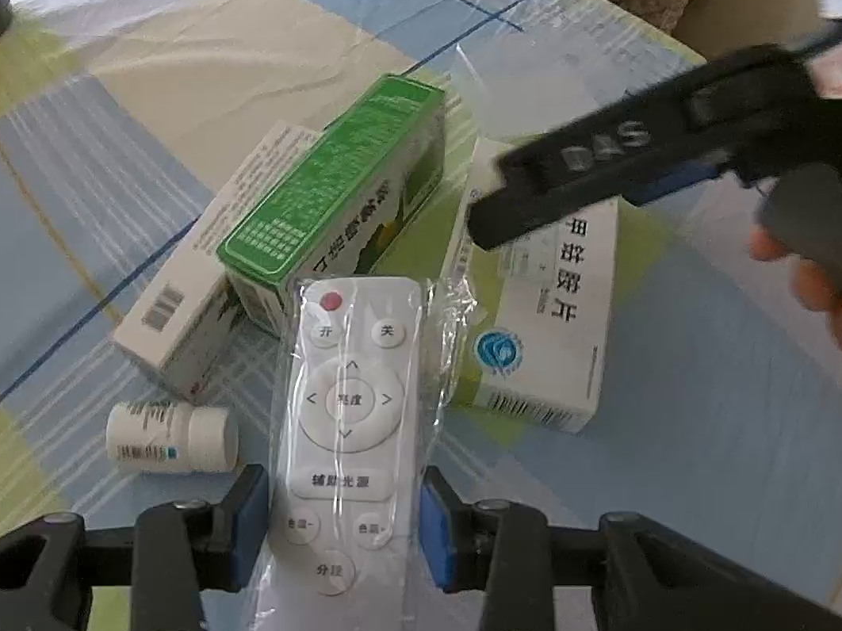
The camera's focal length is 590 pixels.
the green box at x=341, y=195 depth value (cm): 20.9
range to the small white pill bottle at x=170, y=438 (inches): 8.1
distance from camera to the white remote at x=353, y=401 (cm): 15.3
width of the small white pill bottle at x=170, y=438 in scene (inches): 1.0
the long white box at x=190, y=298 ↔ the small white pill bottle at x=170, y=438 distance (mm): 52
